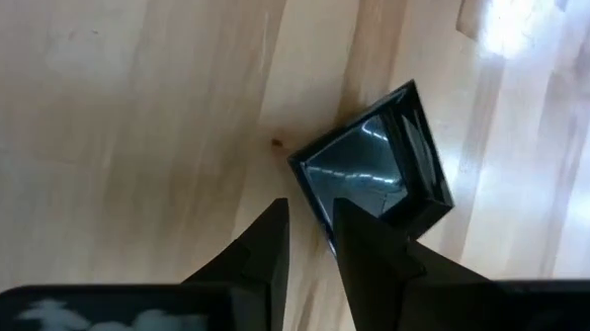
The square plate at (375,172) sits 4.1 centimeters from the gripper's fingertips.
